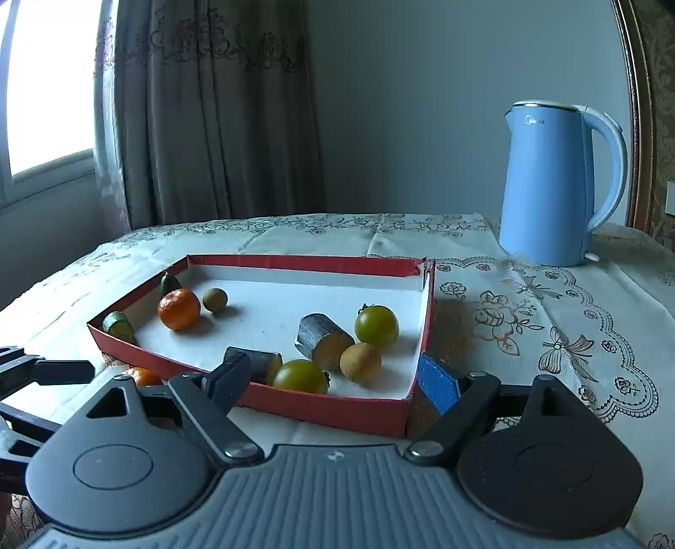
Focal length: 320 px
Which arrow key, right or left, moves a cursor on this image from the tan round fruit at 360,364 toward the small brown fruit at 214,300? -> left
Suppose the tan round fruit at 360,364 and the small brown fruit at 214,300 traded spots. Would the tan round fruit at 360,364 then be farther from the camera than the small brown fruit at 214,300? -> yes
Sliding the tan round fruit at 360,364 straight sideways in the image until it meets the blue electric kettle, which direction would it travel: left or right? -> right
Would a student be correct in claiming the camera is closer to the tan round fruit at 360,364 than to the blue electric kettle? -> yes
